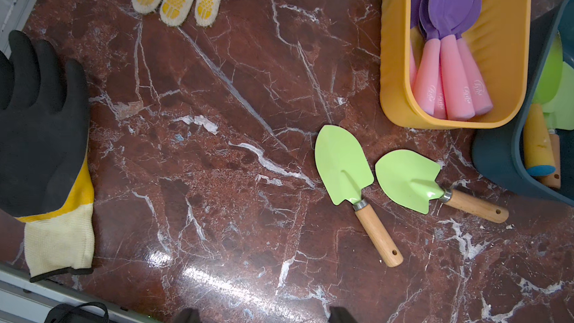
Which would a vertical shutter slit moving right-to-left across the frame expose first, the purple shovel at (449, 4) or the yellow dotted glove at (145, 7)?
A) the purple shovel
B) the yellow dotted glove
A
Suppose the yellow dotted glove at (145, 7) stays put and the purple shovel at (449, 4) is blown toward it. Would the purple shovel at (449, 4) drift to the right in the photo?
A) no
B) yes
A
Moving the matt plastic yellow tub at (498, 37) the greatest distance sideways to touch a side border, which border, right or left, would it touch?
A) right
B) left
B
